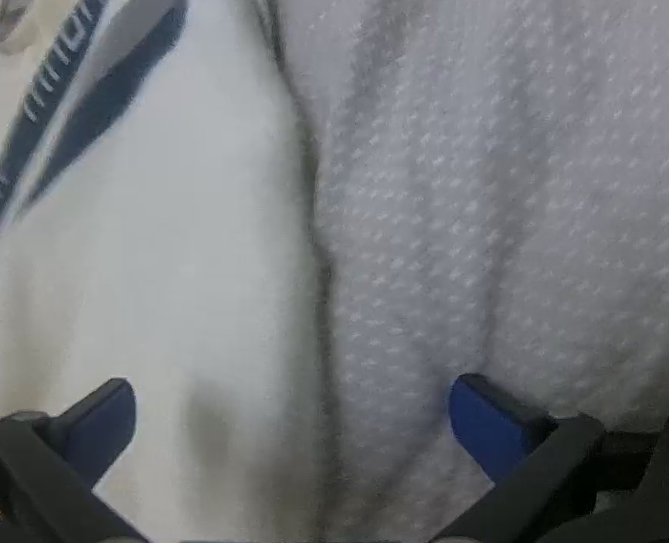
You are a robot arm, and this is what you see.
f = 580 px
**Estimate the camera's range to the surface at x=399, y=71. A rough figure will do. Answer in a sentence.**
The surface at x=399, y=71 sits about 7 inches away.

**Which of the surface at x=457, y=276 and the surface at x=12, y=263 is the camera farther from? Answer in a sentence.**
The surface at x=12, y=263, it's more distant.

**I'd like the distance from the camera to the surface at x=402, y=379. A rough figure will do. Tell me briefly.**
Somewhere near 6 inches.

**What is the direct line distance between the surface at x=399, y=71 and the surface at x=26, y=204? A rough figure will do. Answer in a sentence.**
It comes to 12 inches.

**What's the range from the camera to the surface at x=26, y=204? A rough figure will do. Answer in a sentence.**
It's 14 inches away.

